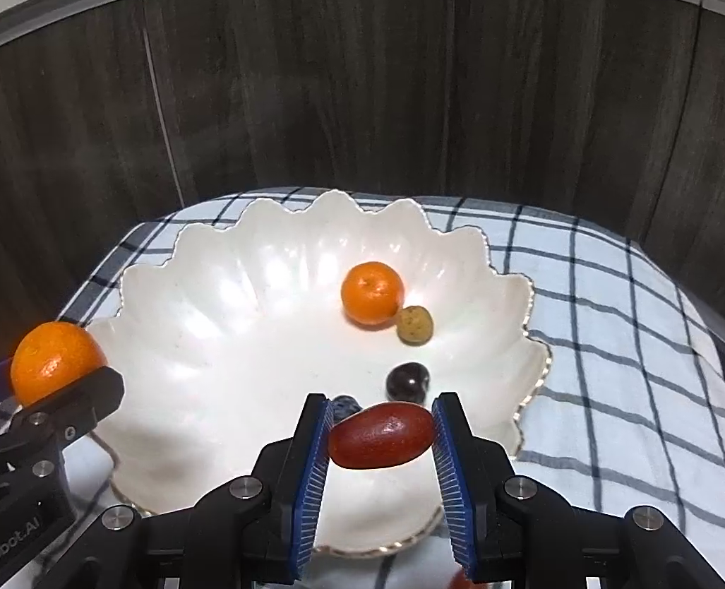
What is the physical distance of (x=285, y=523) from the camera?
0.228 feet

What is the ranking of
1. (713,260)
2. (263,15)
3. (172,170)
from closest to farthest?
(713,260)
(263,15)
(172,170)

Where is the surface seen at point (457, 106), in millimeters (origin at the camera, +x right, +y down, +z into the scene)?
(152, -303, 646)

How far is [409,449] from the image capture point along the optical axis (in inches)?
4.38

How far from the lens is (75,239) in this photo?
48.1 centimetres

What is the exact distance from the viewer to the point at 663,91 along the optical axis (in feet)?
1.106

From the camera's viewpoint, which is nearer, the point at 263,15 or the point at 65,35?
the point at 65,35

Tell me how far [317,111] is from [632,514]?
59.6cm

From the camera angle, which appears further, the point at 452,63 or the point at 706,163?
the point at 452,63

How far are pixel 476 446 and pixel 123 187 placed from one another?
1.773ft

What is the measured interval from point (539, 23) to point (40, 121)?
61.8 cm

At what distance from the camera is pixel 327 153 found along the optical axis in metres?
0.614

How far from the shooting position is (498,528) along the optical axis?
0.221 feet

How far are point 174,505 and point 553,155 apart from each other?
561 millimetres

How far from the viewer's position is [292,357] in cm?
30.8

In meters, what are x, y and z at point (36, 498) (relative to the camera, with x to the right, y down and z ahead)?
(-0.081, 0.051, 0.076)

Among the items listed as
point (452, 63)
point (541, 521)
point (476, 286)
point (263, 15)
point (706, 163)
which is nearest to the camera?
point (541, 521)

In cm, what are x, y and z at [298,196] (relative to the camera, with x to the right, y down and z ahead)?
(-7.3, -11.1, 48.4)

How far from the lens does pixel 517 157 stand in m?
0.578

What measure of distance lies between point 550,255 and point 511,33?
0.330m

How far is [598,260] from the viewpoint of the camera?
0.371m

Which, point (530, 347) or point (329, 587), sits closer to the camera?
point (329, 587)
